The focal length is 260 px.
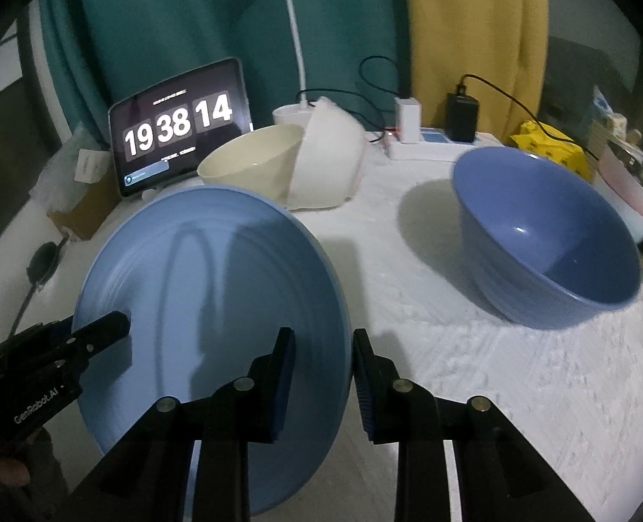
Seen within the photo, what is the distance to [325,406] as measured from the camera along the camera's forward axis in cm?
9.6

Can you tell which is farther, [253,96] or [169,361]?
[253,96]

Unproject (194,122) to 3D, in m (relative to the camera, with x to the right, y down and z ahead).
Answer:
(-0.190, -0.208, 0.318)

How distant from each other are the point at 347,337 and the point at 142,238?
0.15 metres

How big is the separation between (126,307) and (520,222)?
1.058 feet

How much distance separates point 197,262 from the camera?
0.502 ft

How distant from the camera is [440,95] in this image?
0.29 metres

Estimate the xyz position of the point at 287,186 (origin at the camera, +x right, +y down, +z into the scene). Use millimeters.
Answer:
(-31, -69, 235)

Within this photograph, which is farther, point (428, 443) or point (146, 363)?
point (146, 363)

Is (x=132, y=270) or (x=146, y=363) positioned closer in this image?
(x=146, y=363)

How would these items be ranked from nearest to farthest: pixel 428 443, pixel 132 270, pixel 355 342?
pixel 428 443, pixel 355 342, pixel 132 270

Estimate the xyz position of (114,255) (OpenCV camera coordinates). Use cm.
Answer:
(-14.8, -0.5, 14.5)

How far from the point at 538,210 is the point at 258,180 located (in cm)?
25.2

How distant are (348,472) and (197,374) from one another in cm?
10.3

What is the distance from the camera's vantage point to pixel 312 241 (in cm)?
12.0

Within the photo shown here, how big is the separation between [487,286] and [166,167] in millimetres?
421

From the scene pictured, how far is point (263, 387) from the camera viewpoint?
0.08m

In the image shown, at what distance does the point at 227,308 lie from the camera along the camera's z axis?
0.469 ft

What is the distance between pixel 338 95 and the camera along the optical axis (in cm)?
33.6

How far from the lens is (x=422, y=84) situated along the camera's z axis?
0.956 ft

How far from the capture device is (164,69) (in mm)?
301

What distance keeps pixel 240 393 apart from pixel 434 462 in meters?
0.06

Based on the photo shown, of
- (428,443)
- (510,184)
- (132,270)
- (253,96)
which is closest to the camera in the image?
(428,443)
